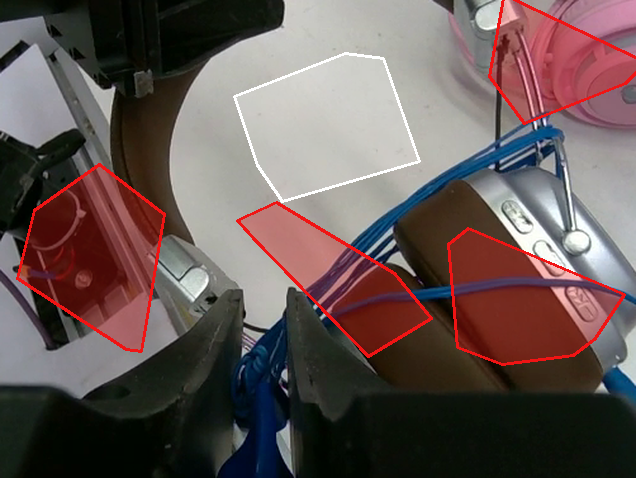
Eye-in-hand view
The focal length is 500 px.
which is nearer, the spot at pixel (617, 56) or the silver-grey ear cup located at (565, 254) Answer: silver-grey ear cup located at (565, 254)
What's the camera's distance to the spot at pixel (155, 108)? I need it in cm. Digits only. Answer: 19.3
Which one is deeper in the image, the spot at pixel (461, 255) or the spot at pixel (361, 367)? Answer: spot at pixel (461, 255)
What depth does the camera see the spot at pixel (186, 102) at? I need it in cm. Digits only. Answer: 50.6
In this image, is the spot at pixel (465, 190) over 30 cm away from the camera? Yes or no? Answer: no
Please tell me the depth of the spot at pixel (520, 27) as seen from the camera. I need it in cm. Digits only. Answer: 16.4
